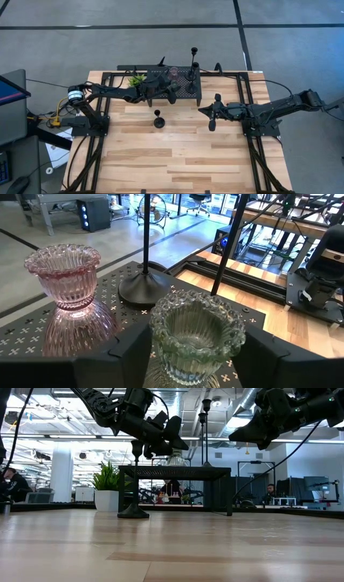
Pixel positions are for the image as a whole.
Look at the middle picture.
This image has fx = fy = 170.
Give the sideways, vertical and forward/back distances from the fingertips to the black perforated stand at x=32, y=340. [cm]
14.0 centimetres to the left, 4.0 centimetres down, 3.8 centimetres forward
